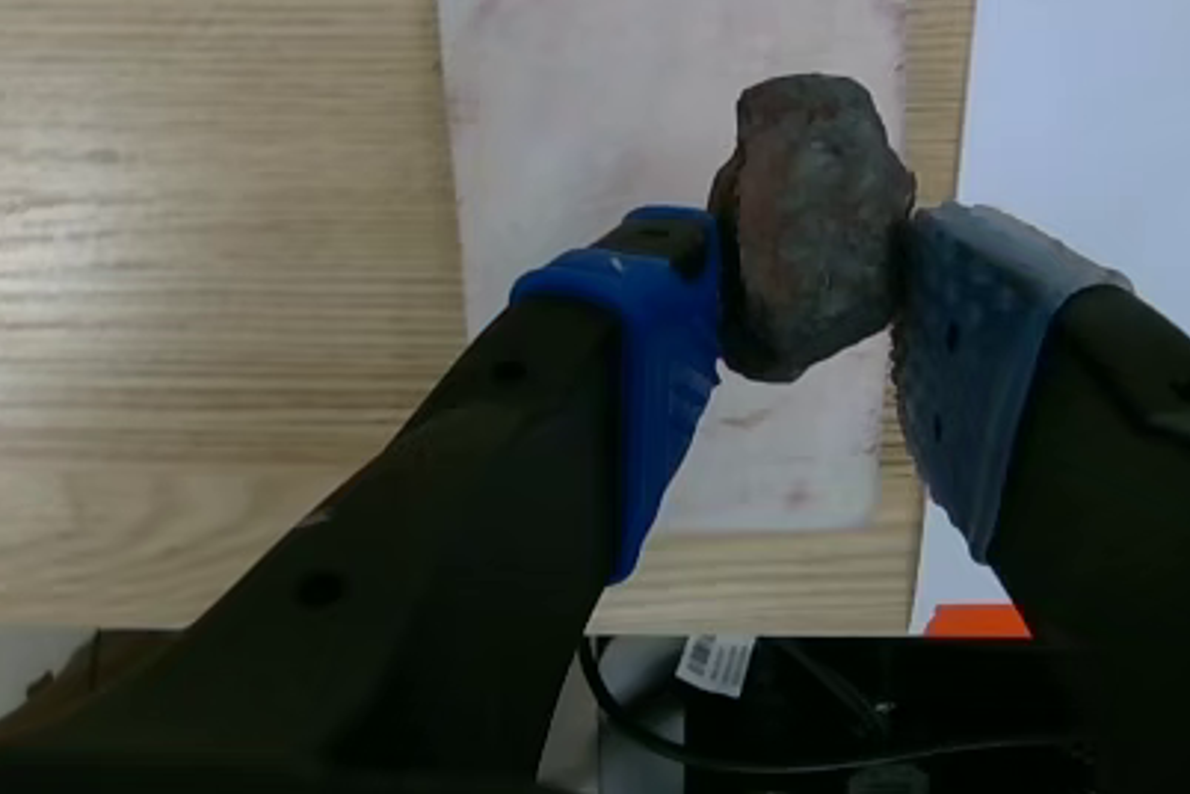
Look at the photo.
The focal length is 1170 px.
I'm about to grab the dark brownish mineral located at (812,199). How wide is it?
Answer: 21 mm
The dark brownish mineral located at (812,199) length?
Answer: 32 mm
What's the length of the vector from the white streak plate located at (611,39) to the dark brownish mineral located at (812,199)?
Answer: 41 mm
